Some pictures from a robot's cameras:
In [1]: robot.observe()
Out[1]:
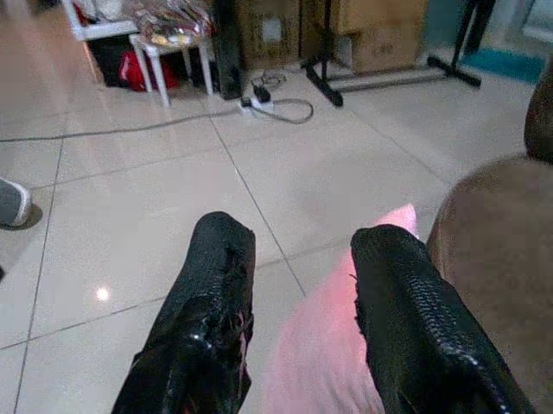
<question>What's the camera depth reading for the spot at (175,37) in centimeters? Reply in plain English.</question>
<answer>I'd say 127 centimetres.</answer>
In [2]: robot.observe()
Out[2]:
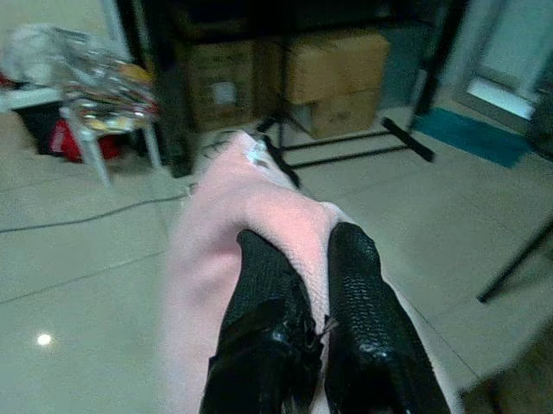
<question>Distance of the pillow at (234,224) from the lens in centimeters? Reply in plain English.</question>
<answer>Its depth is about 10 centimetres.</answer>
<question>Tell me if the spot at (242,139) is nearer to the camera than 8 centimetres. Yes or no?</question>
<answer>No.</answer>
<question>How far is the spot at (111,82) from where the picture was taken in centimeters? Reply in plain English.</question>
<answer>I'd estimate 106 centimetres.</answer>
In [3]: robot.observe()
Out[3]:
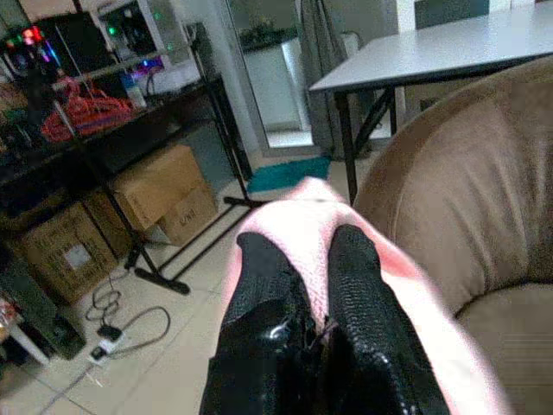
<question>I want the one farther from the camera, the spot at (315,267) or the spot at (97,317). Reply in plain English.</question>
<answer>The spot at (97,317) is farther.</answer>
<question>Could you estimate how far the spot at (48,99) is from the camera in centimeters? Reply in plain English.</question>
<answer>About 114 centimetres from the camera.</answer>
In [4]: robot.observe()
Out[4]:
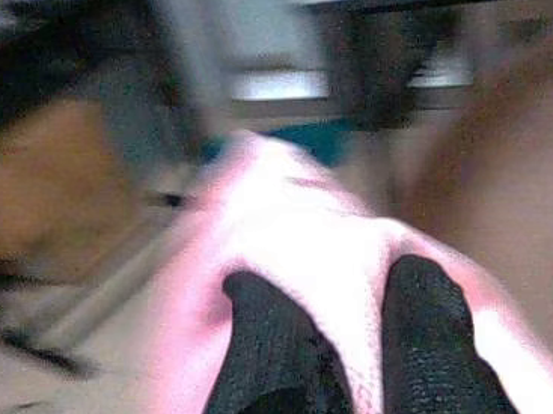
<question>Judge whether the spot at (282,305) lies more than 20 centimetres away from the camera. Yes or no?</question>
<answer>No.</answer>
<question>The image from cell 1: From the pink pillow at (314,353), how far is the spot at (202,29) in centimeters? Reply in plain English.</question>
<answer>Close to 125 centimetres.</answer>
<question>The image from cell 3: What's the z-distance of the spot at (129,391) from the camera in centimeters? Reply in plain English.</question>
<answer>109 centimetres.</answer>
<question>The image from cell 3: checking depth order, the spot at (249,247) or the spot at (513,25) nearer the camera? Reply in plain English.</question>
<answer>The spot at (249,247) is nearer.</answer>
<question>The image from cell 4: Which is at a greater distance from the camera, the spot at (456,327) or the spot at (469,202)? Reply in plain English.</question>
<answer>The spot at (469,202) lies farther out.</answer>
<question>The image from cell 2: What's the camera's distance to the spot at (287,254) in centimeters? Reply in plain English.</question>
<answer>Close to 7 centimetres.</answer>
